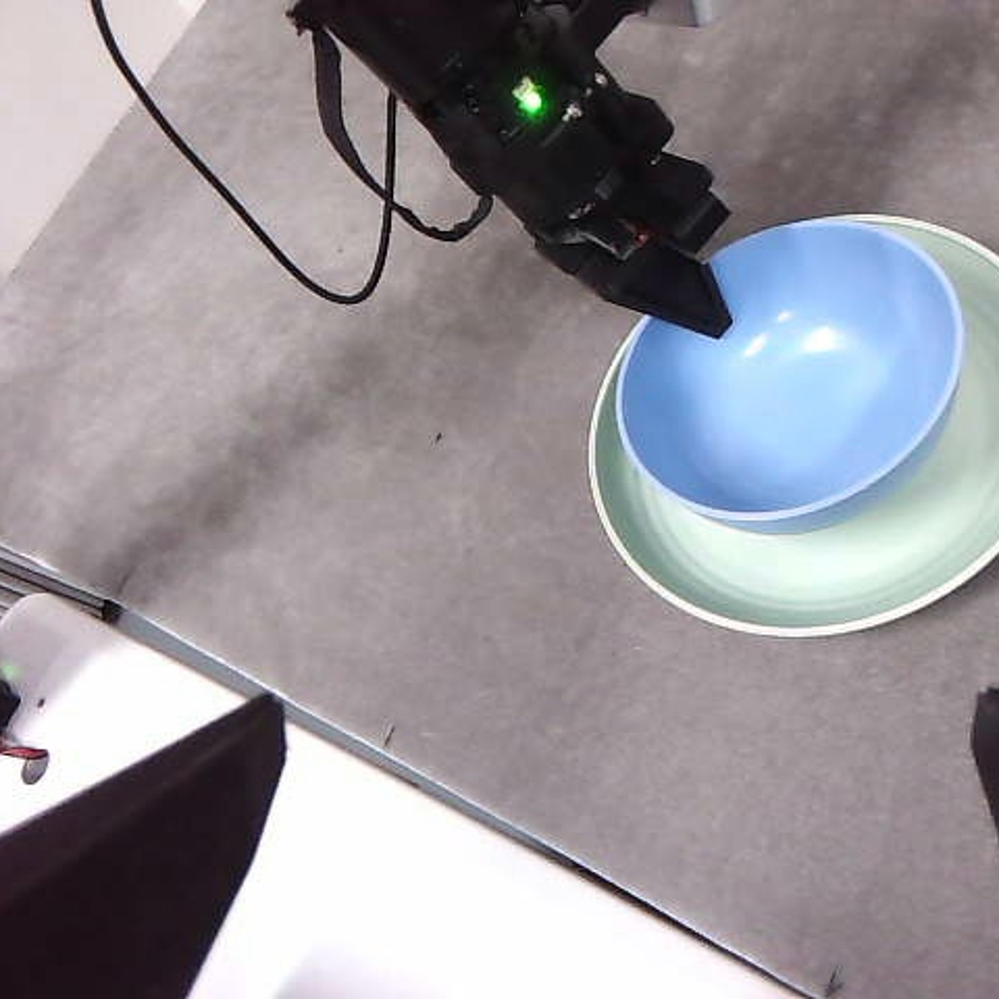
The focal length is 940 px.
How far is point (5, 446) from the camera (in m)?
0.653
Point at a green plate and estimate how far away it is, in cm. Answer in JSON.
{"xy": [858, 573], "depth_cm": 37.8}
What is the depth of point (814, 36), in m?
0.520
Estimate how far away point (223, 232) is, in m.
0.661
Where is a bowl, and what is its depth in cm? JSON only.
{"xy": [775, 427], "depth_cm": 41.4}
